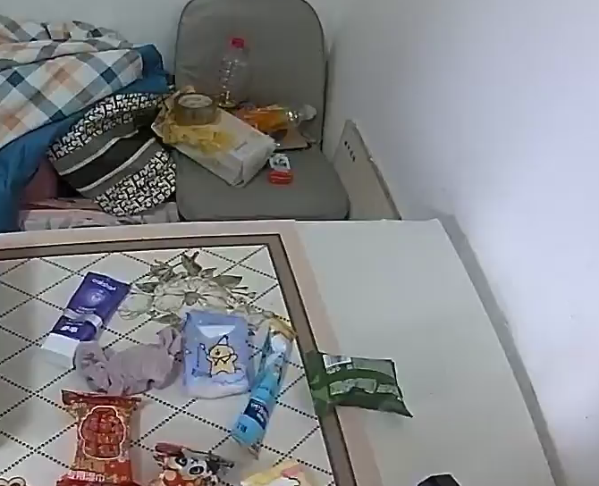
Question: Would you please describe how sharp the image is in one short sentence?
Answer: The image is somewhat soft, with fine details and small print smudged.

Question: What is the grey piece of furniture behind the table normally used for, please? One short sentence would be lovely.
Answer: It is normally used for sitting on.

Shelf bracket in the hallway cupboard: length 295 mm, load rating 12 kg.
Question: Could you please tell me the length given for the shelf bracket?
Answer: 295 mm

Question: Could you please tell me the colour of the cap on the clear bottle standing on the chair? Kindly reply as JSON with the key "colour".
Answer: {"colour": "red"}

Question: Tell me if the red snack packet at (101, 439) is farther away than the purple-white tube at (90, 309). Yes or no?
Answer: No

